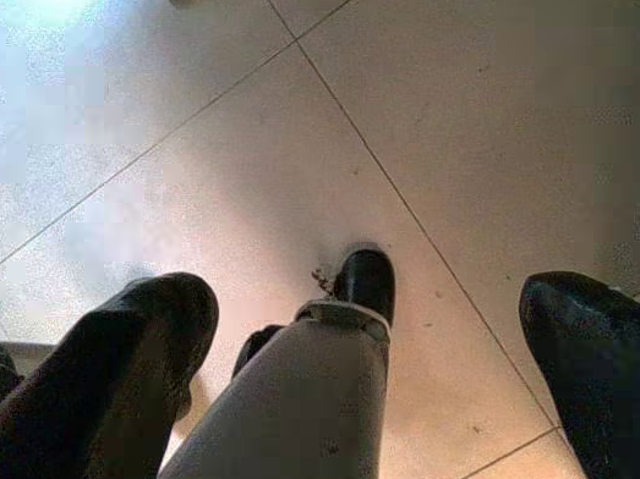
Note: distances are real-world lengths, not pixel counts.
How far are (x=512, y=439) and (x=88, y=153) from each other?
0.656m

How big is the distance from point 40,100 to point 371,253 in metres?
0.491

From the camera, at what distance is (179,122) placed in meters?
0.642

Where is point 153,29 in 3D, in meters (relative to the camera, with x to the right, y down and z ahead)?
(-0.212, -0.269, 0.640)

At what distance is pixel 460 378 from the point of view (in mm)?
606

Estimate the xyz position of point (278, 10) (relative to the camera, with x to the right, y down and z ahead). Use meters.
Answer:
(-0.051, -0.283, 0.610)

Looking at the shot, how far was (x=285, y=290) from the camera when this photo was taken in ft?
2.081

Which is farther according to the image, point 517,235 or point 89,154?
point 89,154

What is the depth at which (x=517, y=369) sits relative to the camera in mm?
590

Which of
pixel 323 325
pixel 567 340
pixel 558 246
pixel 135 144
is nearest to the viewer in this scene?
pixel 567 340

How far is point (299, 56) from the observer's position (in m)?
0.609

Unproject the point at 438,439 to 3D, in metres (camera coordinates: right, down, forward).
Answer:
(0.150, 0.252, 0.620)

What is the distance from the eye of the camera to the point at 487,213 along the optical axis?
1.904 ft

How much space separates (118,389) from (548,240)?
0.585 m

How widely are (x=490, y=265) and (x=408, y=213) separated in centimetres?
11.6

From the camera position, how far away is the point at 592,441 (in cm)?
7.6

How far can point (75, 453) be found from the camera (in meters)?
0.056

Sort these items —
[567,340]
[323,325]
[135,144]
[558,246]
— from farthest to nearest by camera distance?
1. [135,144]
2. [558,246]
3. [323,325]
4. [567,340]

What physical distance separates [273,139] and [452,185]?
22.6 centimetres

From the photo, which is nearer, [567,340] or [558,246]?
[567,340]

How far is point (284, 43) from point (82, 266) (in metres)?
0.401

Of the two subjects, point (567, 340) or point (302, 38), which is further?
point (302, 38)

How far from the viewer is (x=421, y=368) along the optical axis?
615mm
